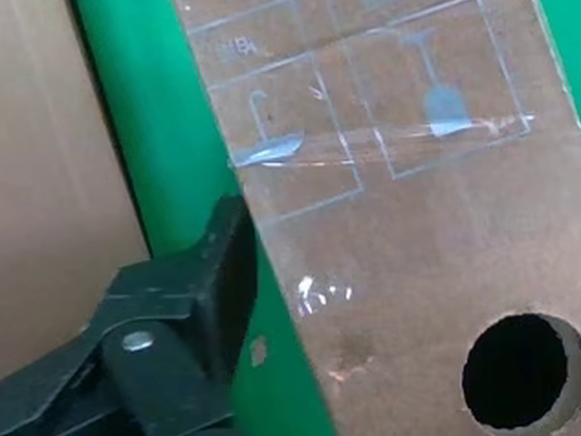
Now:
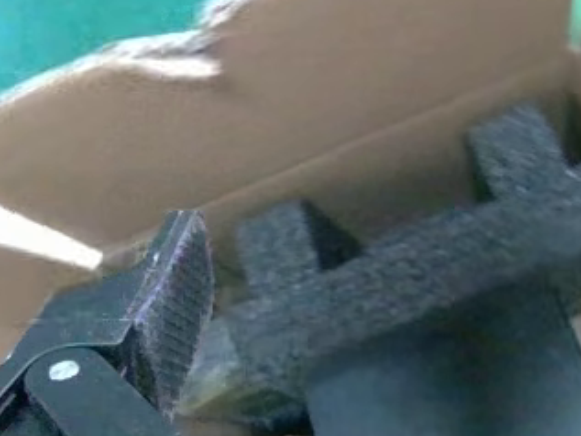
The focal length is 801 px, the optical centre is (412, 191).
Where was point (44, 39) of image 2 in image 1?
out of view
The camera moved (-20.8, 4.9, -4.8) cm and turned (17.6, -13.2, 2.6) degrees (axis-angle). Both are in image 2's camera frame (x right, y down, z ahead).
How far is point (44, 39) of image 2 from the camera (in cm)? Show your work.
Match in image 1: out of view, so can't triangulate
Depth ≈ 46.9 cm
